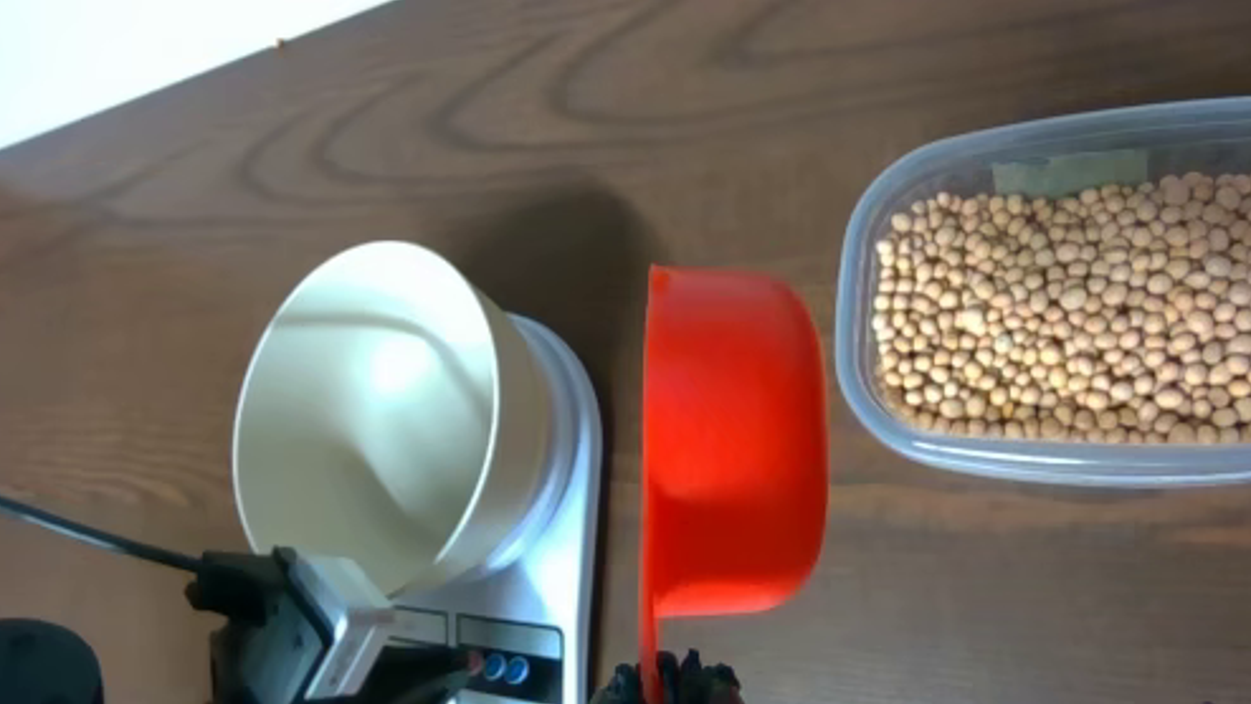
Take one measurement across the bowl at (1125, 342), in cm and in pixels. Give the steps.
Actual size: about 12.2 cm
Edge pixels: (1125, 110), (1125, 484)
Apparent size = 484 - 110 = 374 px
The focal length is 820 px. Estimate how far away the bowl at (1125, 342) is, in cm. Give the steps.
Distance = focal length * actual size / apparent size = 820 * 12.2 / 374 = 26.7 cm
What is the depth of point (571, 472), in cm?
40.0
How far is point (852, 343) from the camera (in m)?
0.29
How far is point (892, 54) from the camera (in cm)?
38.1
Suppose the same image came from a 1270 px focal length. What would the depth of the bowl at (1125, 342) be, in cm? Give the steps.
Distance = focal length * actual size / apparent size = 1270 * 12.2 / 374 = 41.4 cm
